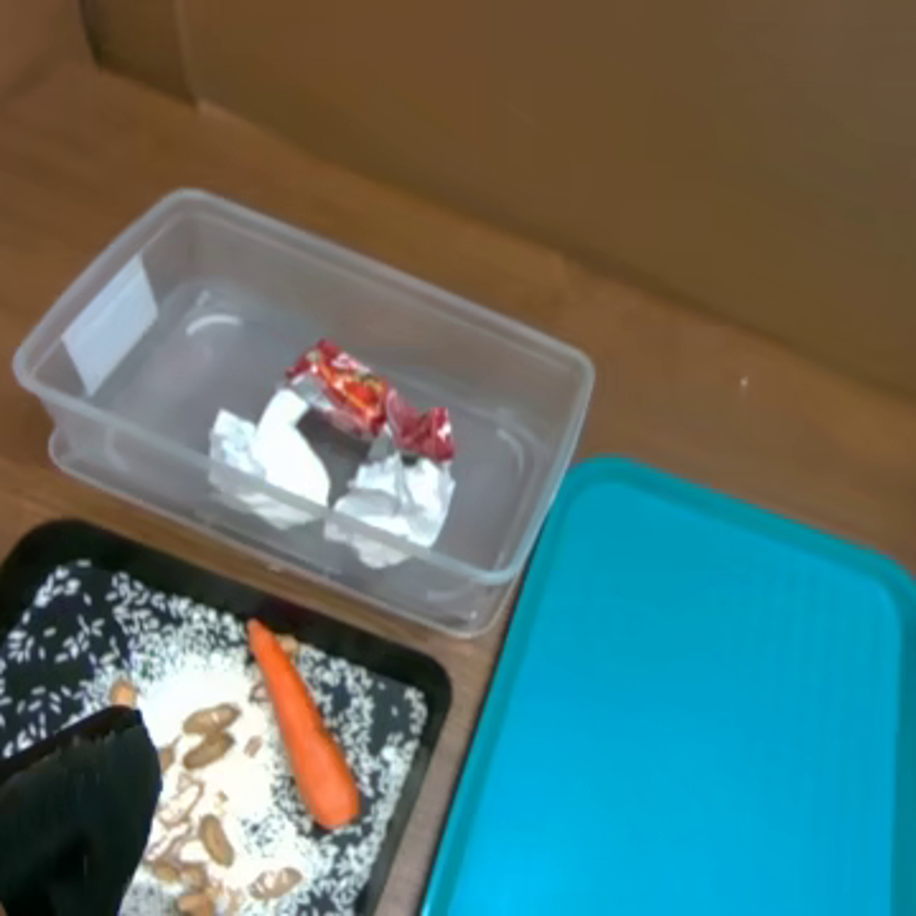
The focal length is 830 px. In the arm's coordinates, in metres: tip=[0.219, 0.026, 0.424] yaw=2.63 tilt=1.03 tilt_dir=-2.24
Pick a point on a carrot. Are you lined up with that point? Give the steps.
Carrot: at (326, 784)
Where the gripper would land if lowered straight down: below the picture
Gap right in the picture ~ -0.020 m
Gap up in the picture ~ 0.064 m
Picture right, in the arm's axes = (cos(yaw), sin(yaw)) = (cos(2.63), sin(2.63)) = (-0.872, 0.490)
Picture up, in the arm's axes = (-sin(yaw), cos(yaw)) = (-0.490, -0.872)
Move = gap right * picture right + gap up * picture up = -0.020 * (-0.872, 0.490) + 0.064 * (-0.490, -0.872) = (-0.014, -0.066) m
Target = tip + move = (0.219, 0.026) + (-0.014, -0.066) = (0.205, -0.040) m
Distance to move = sqrt((-0.014)**2 + (-0.066)**2) = 0.067 m
Lined up (within 0.02 m)? 0.067 >= 0.02, so no
